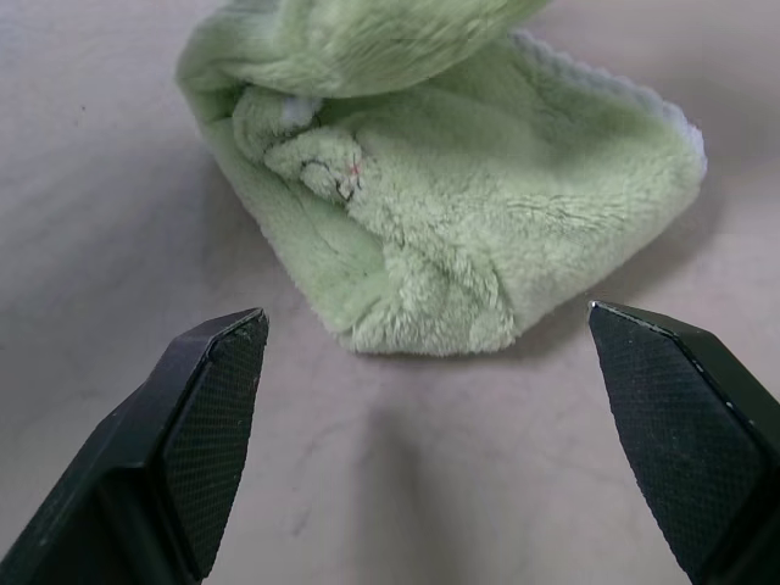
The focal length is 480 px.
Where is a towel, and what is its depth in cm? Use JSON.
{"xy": [445, 177], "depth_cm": 13.8}
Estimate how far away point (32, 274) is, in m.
0.16
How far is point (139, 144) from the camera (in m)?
0.19
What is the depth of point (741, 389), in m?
0.07
